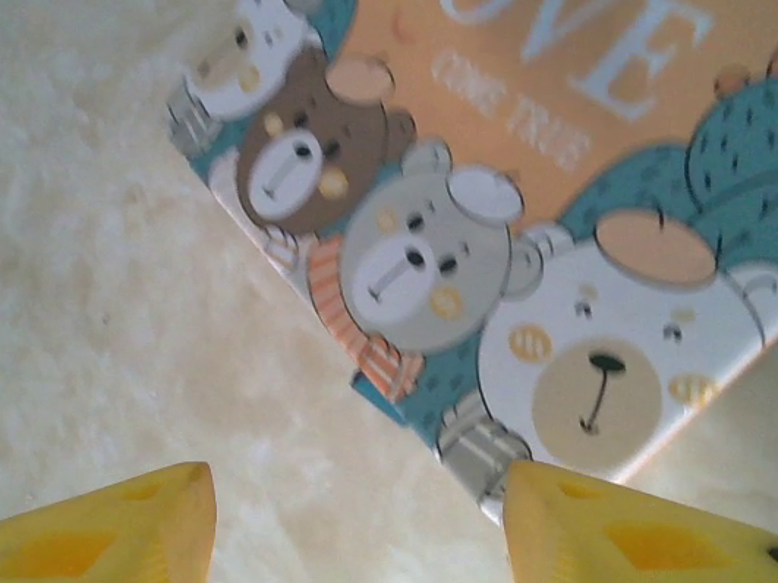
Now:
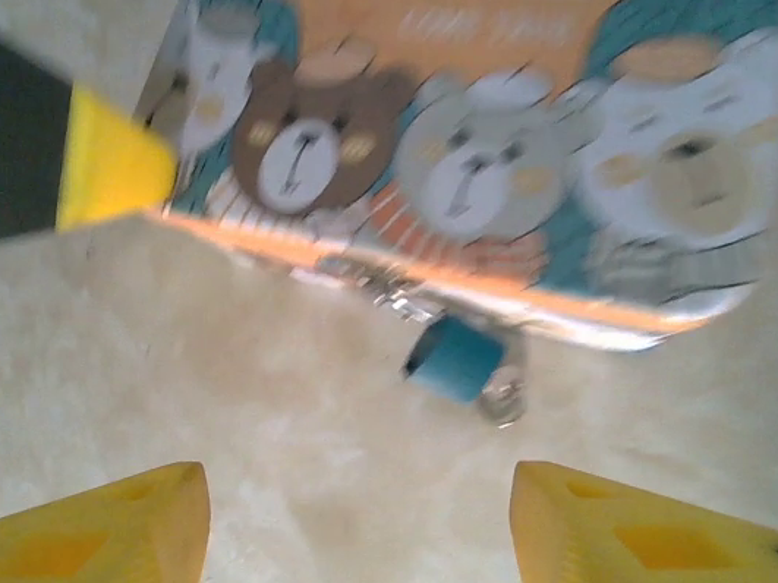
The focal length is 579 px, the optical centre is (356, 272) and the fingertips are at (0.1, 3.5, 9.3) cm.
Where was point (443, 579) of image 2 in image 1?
[412, 575]
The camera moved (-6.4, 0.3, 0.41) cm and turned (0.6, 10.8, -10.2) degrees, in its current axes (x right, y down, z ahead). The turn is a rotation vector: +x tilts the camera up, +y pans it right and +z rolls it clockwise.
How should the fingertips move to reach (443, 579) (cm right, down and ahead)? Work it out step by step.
Same point in image 1: (412, 575)
Lens distortion: small
Without the rotation = (412, 575) rotated by (-0.6, -10.8, 10.2) degrees = (247, 581)
Shift in x = 247 - 443 = -196 px
Pixels from centre = 247 - 356 = -109 px
Depth = (focal length * move right - pixels from centre * move ahead) / shift = (579 * (-6.4) - (-109) * 0.41) / (-196) = (-3705.6 - (-44.69)) / (-196) = -3660.91 / (-196) = 18.7 cm
Right of the camera = (x - centre x) * depth / focal length = (443 - 356) * 18.7 / 579 = 2.8 cm
Down from the camera = (y - centre y) * depth / focal length = (579 - 272) * 18.7 / 579 = 9.9 cm
From the fingertips = (right, down, depth) - fingertips = (2.8, 9.9, 18.7) - (0.1, 3.5, 9.3) = (2.7, 6.4, 9.4) cm
Between the fingers? no
